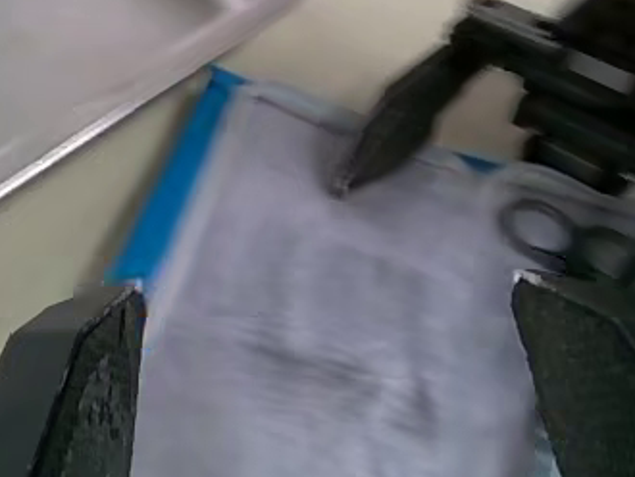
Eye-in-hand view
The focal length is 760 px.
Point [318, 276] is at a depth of 19 centimetres.
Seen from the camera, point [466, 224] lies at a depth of 22 centimetres.
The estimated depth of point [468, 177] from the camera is 24 centimetres.
